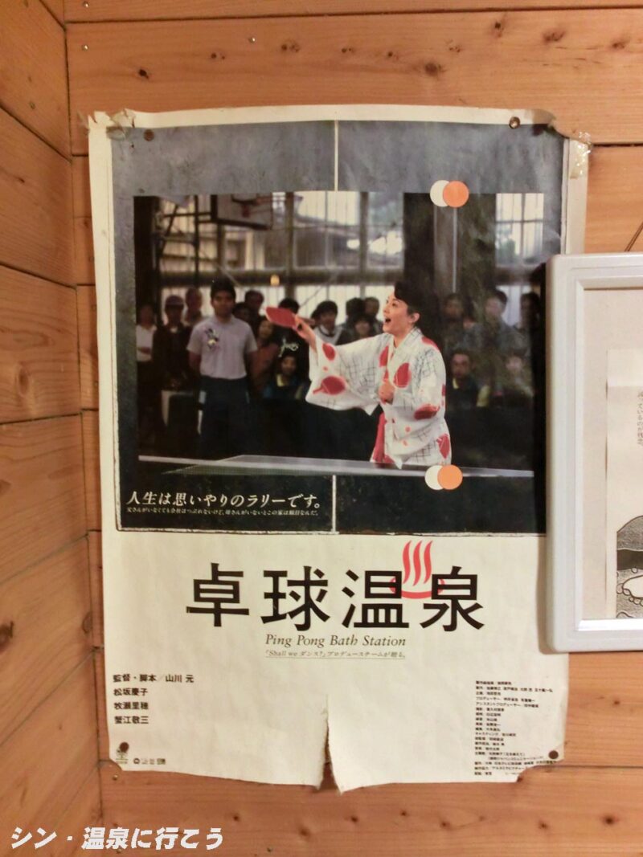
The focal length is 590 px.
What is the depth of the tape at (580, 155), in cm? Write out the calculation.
Edge pixels: (580, 131), (579, 178)
Actual size ≈ 4.7 cm
Size in the image = √((580 - 579)² + (178 - 131)²) = 47 px
Depth = focal length × actual size / size in the image = 590 × 4.7 / 47 = 59.0 cm
